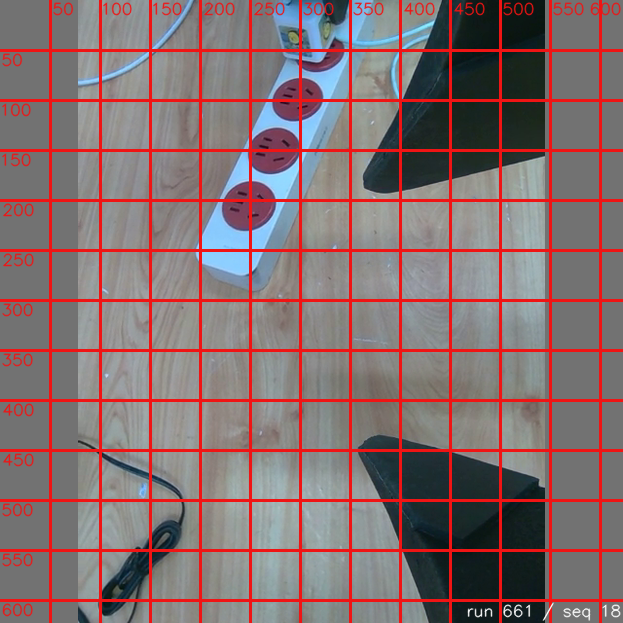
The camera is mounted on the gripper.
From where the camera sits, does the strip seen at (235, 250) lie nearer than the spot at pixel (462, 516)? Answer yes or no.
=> no
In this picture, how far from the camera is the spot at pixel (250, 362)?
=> Roughly 28.2 cm.
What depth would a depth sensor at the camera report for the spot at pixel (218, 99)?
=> I'd estimate 34.9 cm.
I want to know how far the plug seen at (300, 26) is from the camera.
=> It's about 27.8 cm away.
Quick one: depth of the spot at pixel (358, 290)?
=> 28.5 cm, roughly.
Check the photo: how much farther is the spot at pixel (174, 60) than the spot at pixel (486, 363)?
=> Around 11.1 cm deeper.
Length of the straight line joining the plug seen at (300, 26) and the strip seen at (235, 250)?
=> ~15.7 cm
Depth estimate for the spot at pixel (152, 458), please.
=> 27.4 cm.
